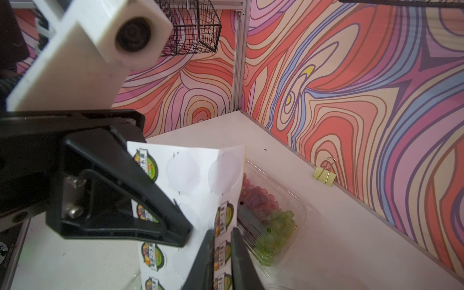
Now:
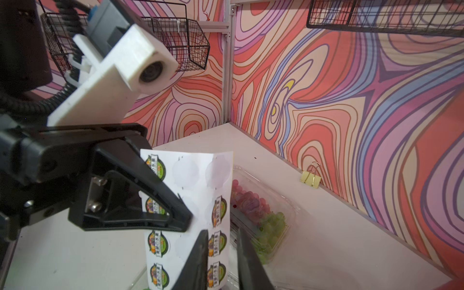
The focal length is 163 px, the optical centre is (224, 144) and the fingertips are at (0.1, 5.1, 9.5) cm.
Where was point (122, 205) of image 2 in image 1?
[111, 207]
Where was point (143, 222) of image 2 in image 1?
[132, 232]
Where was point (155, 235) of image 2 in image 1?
[150, 246]
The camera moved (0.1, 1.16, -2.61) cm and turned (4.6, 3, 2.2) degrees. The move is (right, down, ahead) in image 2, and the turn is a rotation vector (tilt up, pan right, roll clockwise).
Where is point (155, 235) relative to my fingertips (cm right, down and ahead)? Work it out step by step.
In image 1: (150, 246)
Lens distortion: small
Corrected for the turn = (150, 246) rotated by (-4.6, -3, -2.2) degrees = (139, 272)
Shift in y = 272 - 235 = 37 px
Pixels from centre = 272 - 144 = 128 px
Depth = (focal length * move down - pixels from centre * move ahead) / shift = (163 * 1.16 - 128 * (-2.61)) / 37 = (189.08 - (-334.08)) / 37 = 523.16 / 37 = 14.1 cm
Right of the camera ≈ -5.9 cm
Down from the camera ≈ 7.3 cm
Offset = (right, down, depth) - fingertips = (-5.9, 7.3, 14.1) - (0.1, 5.1, 9.5) = (-6.0, 2.2, 4.6) cm
If I closed now, would that point be between the fingertips? no
